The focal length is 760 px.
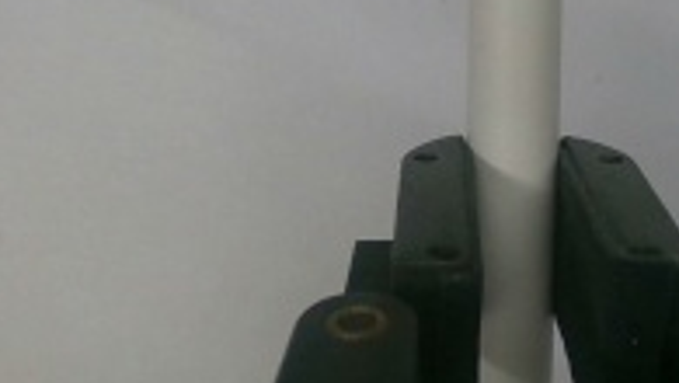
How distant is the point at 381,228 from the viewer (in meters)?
0.17

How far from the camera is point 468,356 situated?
0.07m

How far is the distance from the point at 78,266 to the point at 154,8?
6.5 cm

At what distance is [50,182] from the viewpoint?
0.19 meters

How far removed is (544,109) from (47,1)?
157mm

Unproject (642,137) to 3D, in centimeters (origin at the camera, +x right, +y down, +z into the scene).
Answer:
(6.9, -1.2, 16.4)

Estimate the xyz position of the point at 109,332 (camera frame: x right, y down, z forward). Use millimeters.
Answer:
(-52, 32, 184)

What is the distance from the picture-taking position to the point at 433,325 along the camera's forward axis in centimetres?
7.0

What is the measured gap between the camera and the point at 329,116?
7.08 inches

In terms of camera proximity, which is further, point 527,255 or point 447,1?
point 447,1

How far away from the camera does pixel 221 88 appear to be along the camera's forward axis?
186 millimetres

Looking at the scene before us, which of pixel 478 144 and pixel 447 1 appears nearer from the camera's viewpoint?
pixel 478 144

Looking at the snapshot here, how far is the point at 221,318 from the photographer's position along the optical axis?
0.588 feet

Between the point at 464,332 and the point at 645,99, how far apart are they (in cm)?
11.7

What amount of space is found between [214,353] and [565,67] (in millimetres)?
104

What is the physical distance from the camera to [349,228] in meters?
0.18

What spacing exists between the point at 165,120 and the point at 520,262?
0.12 meters

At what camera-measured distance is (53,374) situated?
18.5cm

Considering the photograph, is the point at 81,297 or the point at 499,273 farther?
the point at 81,297

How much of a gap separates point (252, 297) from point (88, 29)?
3.11 inches

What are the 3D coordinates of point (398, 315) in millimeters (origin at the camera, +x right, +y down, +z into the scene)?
(5, 11, 67)
